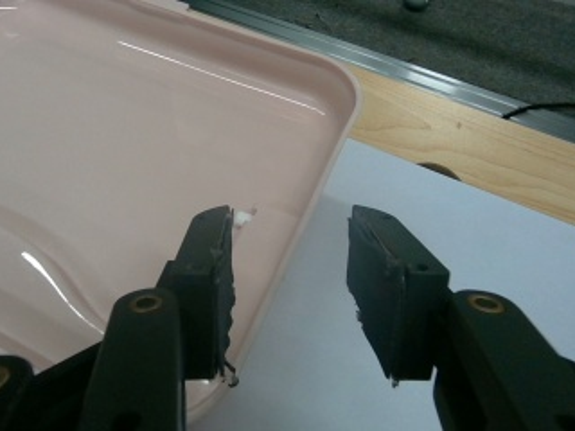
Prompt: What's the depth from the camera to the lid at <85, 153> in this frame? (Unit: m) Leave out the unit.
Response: 0.166

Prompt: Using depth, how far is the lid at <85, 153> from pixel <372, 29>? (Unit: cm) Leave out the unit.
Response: 116.0

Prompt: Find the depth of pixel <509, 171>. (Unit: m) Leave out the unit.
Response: 0.293

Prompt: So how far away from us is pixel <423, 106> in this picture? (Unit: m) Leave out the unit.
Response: 0.313

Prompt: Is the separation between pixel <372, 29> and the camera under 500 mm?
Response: No

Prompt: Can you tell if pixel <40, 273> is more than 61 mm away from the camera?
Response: Yes

